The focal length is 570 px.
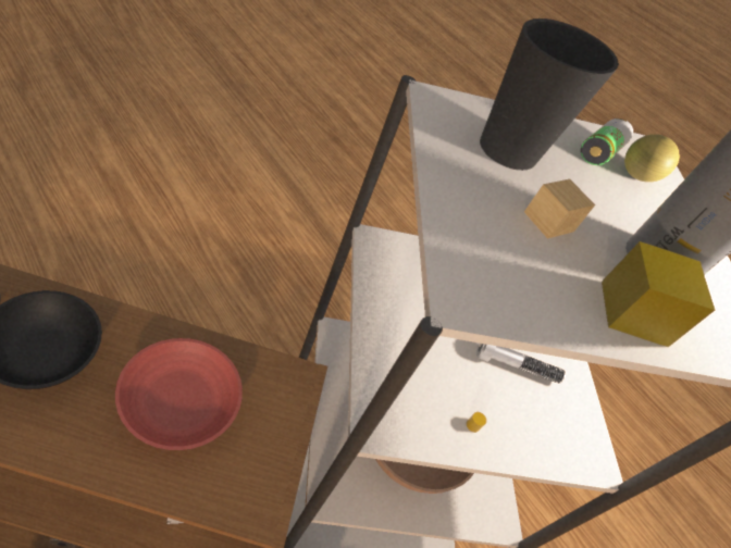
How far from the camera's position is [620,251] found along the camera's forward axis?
439 millimetres

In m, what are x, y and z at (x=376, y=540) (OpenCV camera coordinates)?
(0.015, 0.378, 0.806)

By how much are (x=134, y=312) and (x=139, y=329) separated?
0.02 metres

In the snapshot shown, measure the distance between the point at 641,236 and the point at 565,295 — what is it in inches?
3.17

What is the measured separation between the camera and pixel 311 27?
1.72 metres

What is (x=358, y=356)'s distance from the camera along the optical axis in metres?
0.54

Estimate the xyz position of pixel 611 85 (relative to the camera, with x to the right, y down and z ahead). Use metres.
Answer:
(0.835, -0.644, 2.015)

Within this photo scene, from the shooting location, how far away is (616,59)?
42.3cm

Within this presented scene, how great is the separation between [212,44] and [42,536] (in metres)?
1.27

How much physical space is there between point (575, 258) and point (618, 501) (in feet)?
0.84

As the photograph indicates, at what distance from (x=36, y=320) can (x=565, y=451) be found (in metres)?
0.49

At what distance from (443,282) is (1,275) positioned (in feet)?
1.36

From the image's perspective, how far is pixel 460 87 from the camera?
5.669 feet

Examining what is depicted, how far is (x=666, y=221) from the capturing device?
40.0 centimetres

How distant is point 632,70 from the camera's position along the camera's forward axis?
2.15m

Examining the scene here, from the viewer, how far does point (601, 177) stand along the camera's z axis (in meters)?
0.50

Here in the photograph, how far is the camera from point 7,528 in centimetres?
67.7

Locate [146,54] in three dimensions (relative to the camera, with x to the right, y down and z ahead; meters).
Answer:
(-0.560, -0.559, 1.407)
